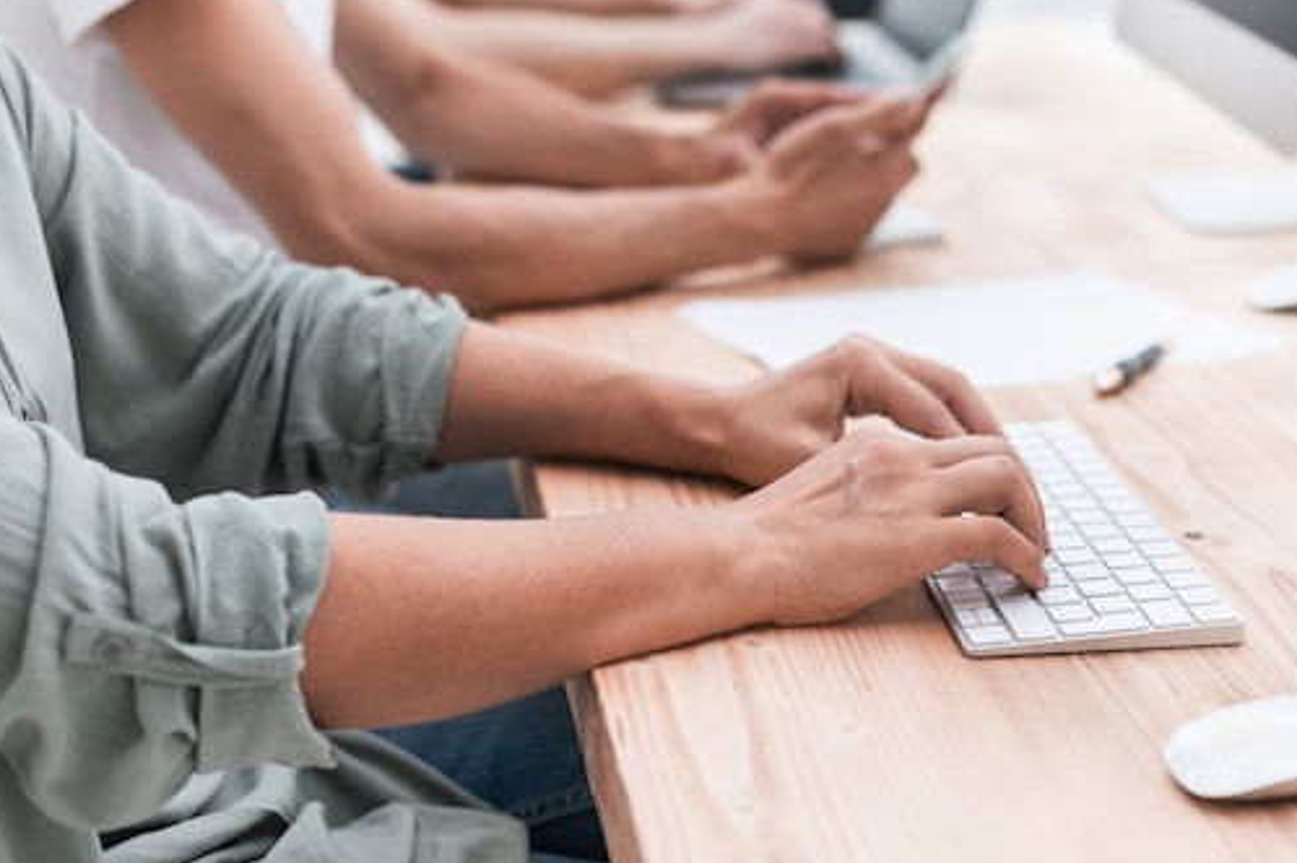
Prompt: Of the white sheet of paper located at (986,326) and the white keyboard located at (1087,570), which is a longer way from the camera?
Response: That would be the white sheet of paper.

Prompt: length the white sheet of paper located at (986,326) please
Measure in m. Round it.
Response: Somewhere around 0.32 m.

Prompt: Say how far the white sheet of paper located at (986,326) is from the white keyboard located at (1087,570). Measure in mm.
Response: 343 mm or so.

